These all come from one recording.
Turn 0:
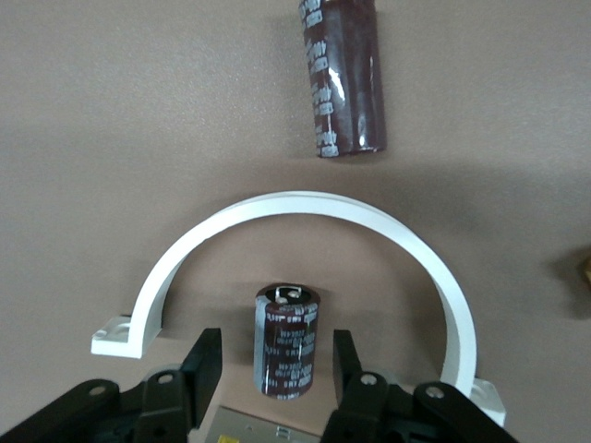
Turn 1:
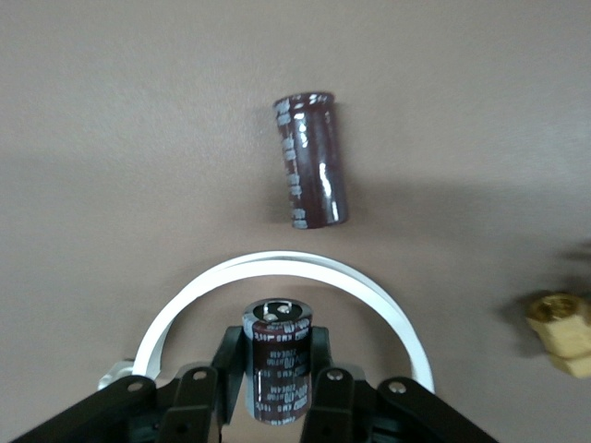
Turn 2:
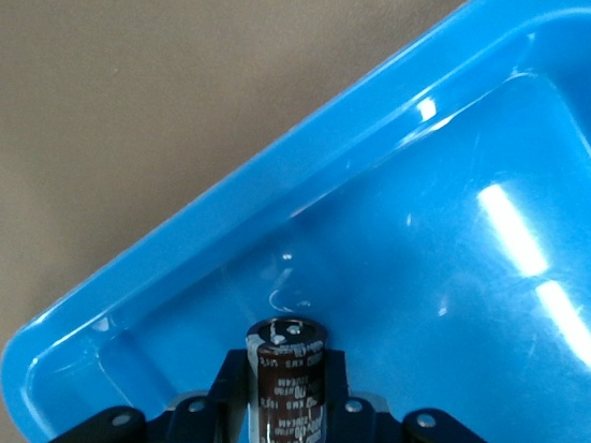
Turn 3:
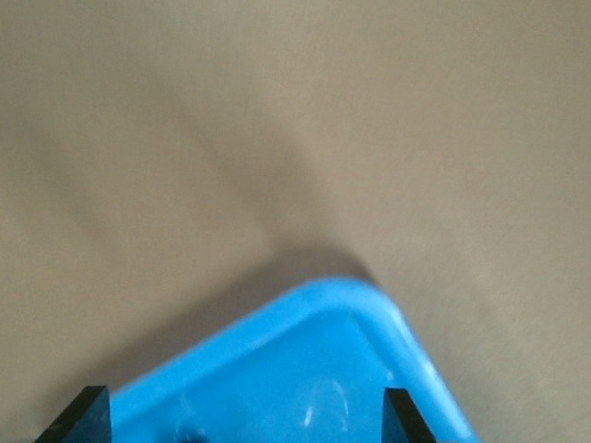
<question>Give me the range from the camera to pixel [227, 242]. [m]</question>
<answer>0.243</answer>
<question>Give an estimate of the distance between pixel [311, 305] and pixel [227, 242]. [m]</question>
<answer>0.058</answer>
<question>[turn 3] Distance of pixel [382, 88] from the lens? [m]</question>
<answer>0.228</answer>
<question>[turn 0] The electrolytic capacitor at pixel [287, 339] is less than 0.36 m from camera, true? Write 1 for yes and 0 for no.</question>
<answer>1</answer>
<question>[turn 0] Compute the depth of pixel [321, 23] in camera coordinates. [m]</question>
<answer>0.134</answer>
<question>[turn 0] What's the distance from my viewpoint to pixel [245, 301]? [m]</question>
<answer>0.186</answer>
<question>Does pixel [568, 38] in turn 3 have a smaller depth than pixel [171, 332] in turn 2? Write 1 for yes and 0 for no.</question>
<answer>0</answer>
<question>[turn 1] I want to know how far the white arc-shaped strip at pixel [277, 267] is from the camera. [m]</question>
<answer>0.177</answer>
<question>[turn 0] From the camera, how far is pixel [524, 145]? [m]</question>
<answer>0.161</answer>
